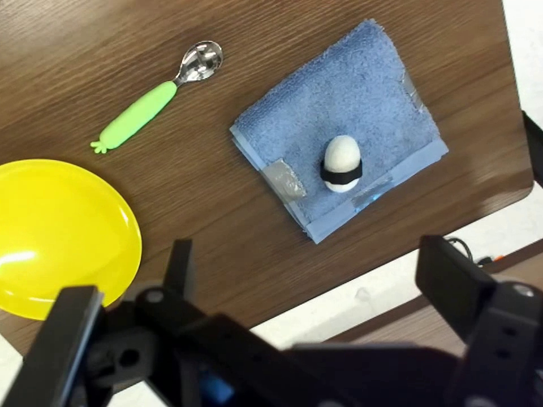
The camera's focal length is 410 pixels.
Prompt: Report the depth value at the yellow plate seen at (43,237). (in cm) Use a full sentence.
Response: The yellow plate seen at (43,237) sits 43.6 cm from the camera.

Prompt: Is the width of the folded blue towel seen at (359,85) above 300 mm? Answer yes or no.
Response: No.

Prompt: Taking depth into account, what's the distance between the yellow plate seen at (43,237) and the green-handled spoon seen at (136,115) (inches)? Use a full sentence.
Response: Measured in 3D, the distance from the yellow plate seen at (43,237) to the green-handled spoon seen at (136,115) is 6.6 in.

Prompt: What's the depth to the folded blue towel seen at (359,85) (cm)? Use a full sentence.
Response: The folded blue towel seen at (359,85) appears at a camera distance of 39.6 cm.

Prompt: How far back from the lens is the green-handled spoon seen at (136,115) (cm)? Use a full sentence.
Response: The green-handled spoon seen at (136,115) is at a depth of 38.7 cm.

